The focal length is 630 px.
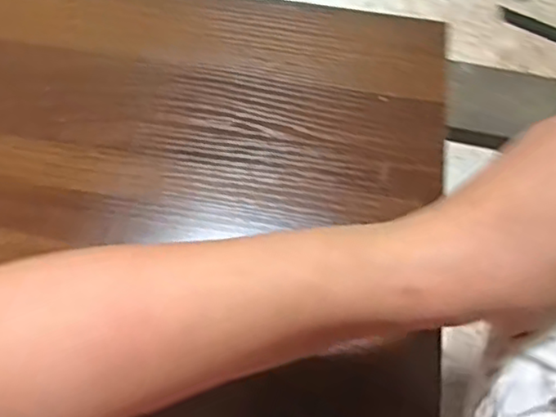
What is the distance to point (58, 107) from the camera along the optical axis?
1.356ft

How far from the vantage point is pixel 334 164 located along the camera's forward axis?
1.351 feet

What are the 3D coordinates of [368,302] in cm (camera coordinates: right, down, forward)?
(3.1, 3.2, 23.8)

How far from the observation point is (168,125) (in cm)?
41.5

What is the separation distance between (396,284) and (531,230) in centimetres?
4.8

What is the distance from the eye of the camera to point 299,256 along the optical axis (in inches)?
9.48

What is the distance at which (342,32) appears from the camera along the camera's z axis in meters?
0.452

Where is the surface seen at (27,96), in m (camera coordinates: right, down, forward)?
(-0.174, -0.078, 0.412)

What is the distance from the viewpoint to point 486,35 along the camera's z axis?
0.621 metres

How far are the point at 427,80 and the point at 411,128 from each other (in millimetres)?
41

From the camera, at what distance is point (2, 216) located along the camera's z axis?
0.384 m

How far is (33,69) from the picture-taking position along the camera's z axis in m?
0.421

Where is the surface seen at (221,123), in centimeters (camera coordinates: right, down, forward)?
(-3.9, -5.8, 41.8)

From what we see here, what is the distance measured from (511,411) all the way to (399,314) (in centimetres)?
6.7

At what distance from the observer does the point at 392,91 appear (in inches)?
17.09

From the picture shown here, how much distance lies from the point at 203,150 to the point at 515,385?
0.736ft

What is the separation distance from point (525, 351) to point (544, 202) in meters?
0.070
